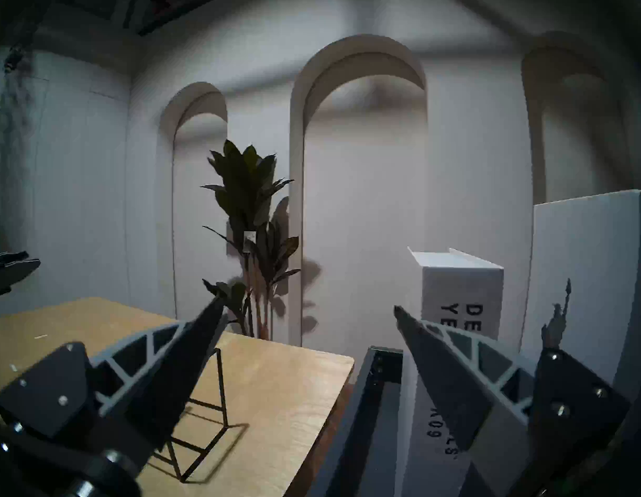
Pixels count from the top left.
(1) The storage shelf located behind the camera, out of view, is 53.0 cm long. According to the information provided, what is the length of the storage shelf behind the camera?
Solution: 53.0 cm
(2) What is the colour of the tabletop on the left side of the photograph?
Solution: Light tan
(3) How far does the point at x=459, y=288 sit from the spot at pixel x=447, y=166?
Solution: About 1.3 m, straight-line.
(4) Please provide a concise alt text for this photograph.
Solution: A gripper's view of a table, a plant and boxes in a room with arched wall recesses.
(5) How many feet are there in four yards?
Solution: There are 12 feet in four yards.
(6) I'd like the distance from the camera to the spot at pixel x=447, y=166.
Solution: Estimated at 1.2 m.
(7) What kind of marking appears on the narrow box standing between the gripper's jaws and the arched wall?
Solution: Printed dark lettering
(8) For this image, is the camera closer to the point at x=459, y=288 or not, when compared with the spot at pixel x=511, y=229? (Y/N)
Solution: Y
